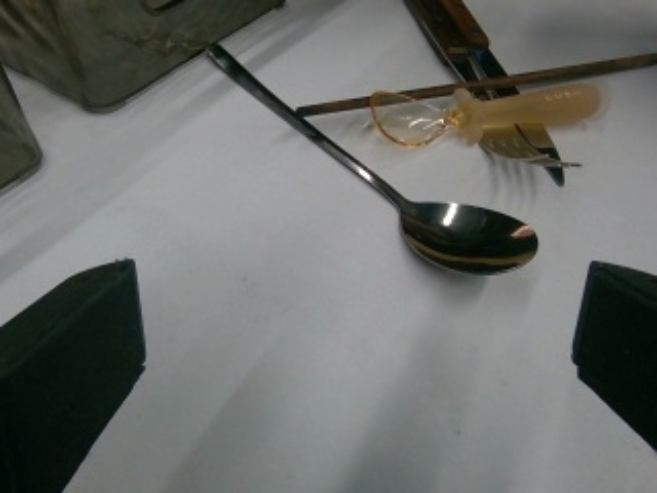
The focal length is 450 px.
[request] Please compare point (253,430) and point (196,52) and say which is nearer to the camera.
[reply] point (253,430)
[request] Please compare point (163,393) and point (545,235) and say which is nearer to the camera.
[reply] point (163,393)
[request] Camera distance of point (551,259)? I need it in cm. Number only.
[reply] 17.8
[request] Checking: how far is point (243,148) from my camera right now? I need it in cm. Number only.
[reply] 19.2
[request] What is the distance between point (253,430) and point (545,235), measured point to point? I need it in cm. Number only.
[reply] 13.8
